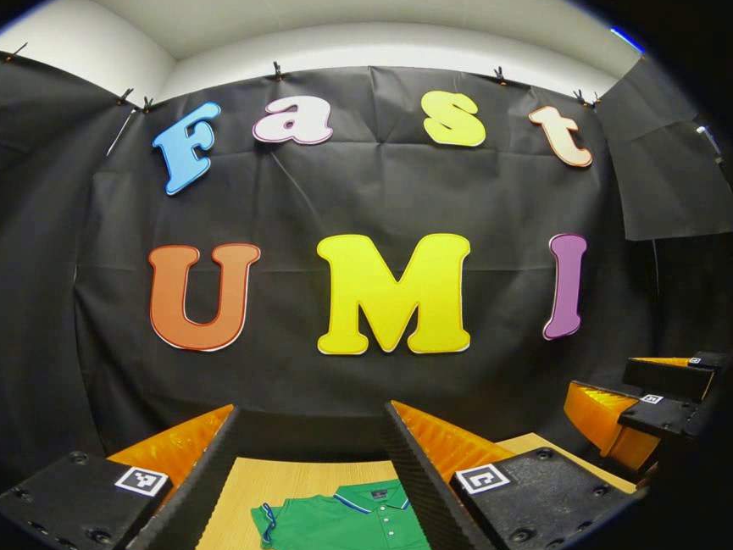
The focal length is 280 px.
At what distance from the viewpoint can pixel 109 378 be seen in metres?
0.416

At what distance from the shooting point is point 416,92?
59.8 centimetres

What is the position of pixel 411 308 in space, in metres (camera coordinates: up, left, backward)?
(-0.078, -0.094, -0.550)

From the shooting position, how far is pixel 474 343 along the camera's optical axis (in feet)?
1.864

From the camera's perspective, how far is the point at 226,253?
0.509m

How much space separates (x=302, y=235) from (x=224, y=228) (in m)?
0.171

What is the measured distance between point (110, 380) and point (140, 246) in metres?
0.424

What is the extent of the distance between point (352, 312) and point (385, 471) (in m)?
0.426

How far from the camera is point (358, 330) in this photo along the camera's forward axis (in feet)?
1.756

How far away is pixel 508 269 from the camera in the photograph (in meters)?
0.590

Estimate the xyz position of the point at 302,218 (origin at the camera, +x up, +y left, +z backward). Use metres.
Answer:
(0.136, 0.131, -0.543)

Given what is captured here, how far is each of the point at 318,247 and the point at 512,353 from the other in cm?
55.0

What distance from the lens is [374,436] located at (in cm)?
52.4

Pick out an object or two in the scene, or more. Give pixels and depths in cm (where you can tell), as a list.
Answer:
- light wooden table [235, 519]
- black cloth wall [370, 197]: 56.7 cm
- green short-sleeved polo shirt [353, 532]

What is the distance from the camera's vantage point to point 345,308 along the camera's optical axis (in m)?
0.534
